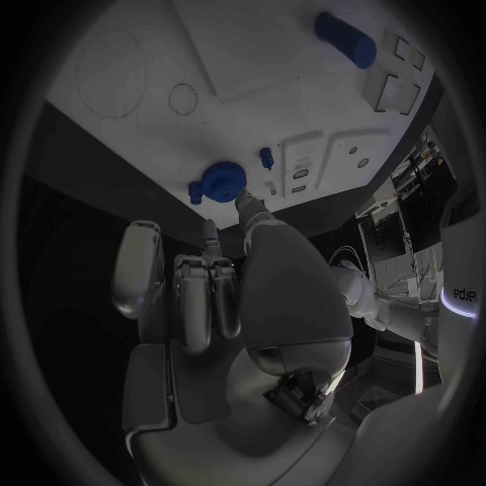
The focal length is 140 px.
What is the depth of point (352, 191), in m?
0.264
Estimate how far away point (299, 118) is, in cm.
11.1
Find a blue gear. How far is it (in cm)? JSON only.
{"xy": [223, 181], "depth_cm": 16.0}
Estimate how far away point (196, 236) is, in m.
0.353
